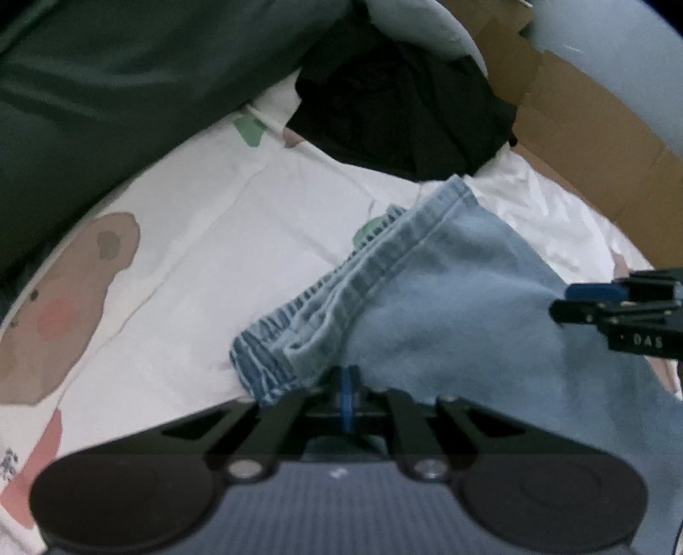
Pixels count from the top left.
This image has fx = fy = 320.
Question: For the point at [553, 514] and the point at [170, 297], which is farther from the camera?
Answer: From the camera's viewpoint, the farther of the point at [553, 514] and the point at [170, 297] is the point at [170, 297].

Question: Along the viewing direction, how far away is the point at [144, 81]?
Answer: The estimated depth of the point at [144, 81] from the camera is 172 millimetres.

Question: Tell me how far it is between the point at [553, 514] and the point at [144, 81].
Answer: From the point at [553, 514] to the point at [144, 81] it is 322 millimetres.

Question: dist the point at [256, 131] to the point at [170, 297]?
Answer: The point at [256, 131] and the point at [170, 297] are 191 millimetres apart.

